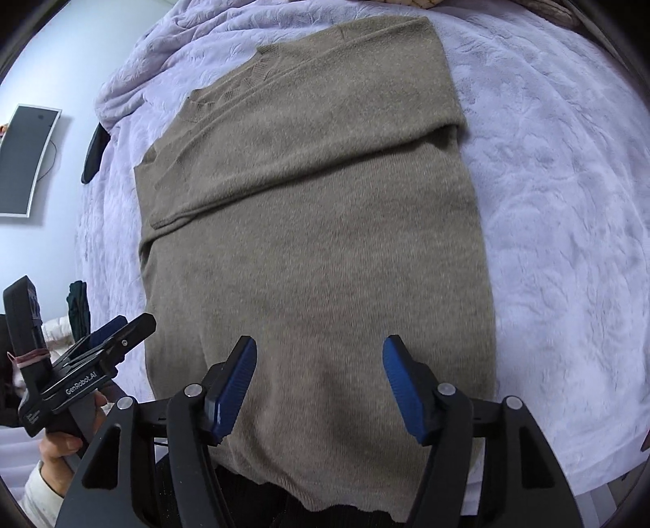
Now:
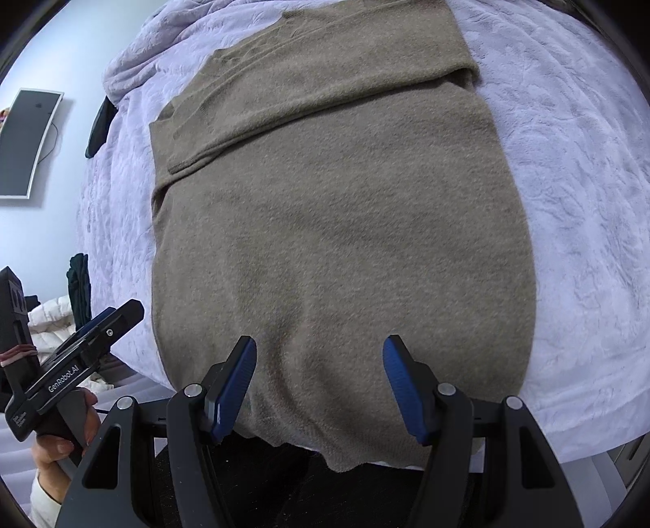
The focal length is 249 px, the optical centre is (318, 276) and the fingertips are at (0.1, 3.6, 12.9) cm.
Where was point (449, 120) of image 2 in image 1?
[423, 199]
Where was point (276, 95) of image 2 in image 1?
[244, 158]
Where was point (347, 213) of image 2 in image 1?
[308, 307]
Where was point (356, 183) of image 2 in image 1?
[317, 277]
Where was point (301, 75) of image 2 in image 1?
[269, 134]
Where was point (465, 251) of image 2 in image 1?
[422, 354]
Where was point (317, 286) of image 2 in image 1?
[282, 374]
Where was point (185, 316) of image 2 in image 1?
[174, 371]
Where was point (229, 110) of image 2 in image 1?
[202, 169]
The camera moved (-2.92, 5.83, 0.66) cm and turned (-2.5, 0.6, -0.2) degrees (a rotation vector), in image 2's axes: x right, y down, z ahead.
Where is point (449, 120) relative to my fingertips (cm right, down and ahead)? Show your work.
Same point in image 1: (423, 199)
Lens distortion: too large to triangulate
Estimated depth ≈ 13.9 cm
Right of the camera ≈ 9.8 cm
Down from the camera ≈ -11.6 cm
Offset = (right, down, depth) - fingertips = (9.8, -11.6, 13.9) - (0.1, 3.6, 12.9) = (9.7, -15.2, 1.0) cm
Between the fingers? no
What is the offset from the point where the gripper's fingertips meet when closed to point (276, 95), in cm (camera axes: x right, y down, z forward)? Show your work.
Same point in image 1: (244, 158)
Lens distortion: too large to triangulate
Estimated depth ≈ 19.4 cm
Right of the camera ≈ -4.1 cm
Down from the camera ≈ -17.6 cm
Offset = (right, down, depth) - fingertips = (-4.1, -17.6, 19.4) - (0.1, 3.6, 12.9) = (-4.2, -21.2, 6.5) cm
Between the fingers? no
